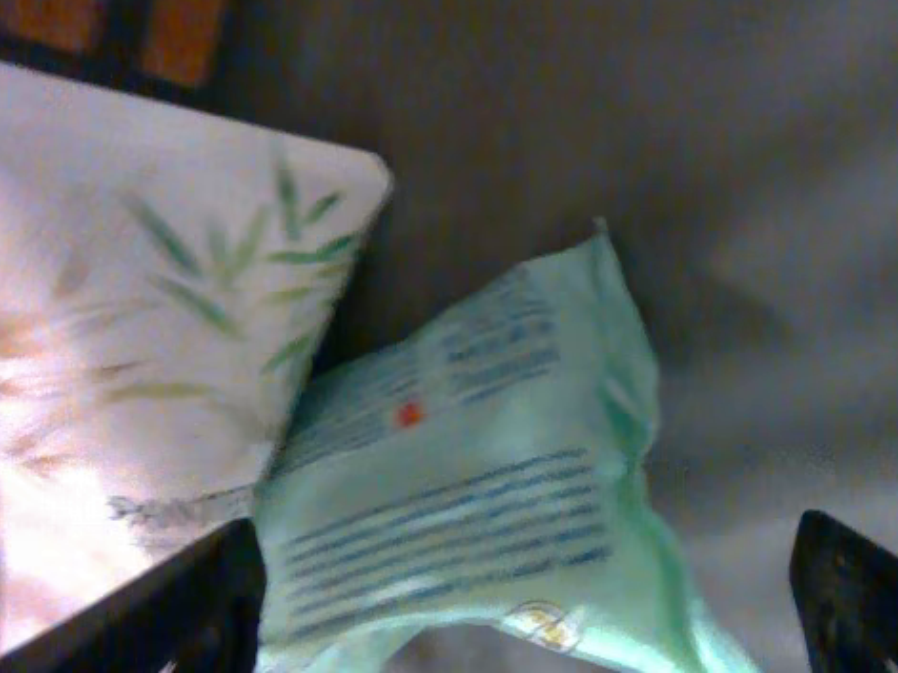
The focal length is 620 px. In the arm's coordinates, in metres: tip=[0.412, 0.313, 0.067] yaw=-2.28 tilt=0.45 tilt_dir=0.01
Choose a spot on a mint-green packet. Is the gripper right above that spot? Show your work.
Mint-green packet: pixel (456, 511)
Going straight down, the gripper lands at: (585, 465)
Error right in the picture ≈ -0.013 m
Error up in the picture ≈ 0.002 m
Picture right, in the arm's axes = (cos(yaw), sin(yaw)) = (cos(-2.28), sin(-2.28)) = (-0.651, -0.759)
Picture up, in the arm's axes = (-sin(yaw), cos(yaw)) = (0.759, -0.651)
Move = error right × picture right + error up × picture up = -0.013 × (-0.651, -0.759) + 0.002 × (0.759, -0.651) = (0.010, 0.009) m
Goal = tip + move = (0.412, 0.313) + (0.010, 0.009) = (0.422, 0.322) m
Length of the move = √(0.010² + 0.009²) = 0.013 m
Lined up (within 0.02 m)? 0.013 < 0.02, so yes
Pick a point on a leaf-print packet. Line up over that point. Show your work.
Leaf-print packet: pixel (151, 225)
Going straight down, the gripper lands at: (585, 465)
Error right in the picture ≈ -0.066 m
Error up in the picture ≈ 0.049 m
Picture right, in the arm's axes = (cos(yaw), sin(yaw)) = (cos(-2.28), sin(-2.28)) = (-0.651, -0.759)
Picture up, in the arm's axes = (-sin(yaw), cos(yaw)) = (0.759, -0.651)
Move = error right × picture right + error up × picture up = -0.066 × (-0.651, -0.759) + 0.049 × (0.759, -0.651) = (0.080, 0.018) m
Goal = tip + move = (0.412, 0.313) + (0.080, 0.018) = (0.492, 0.331) m
Length of the move = √(0.080² + 0.018²) = 0.082 m
Lined up already (within 0.02 m)? 0.082 ≥ 0.02, so no
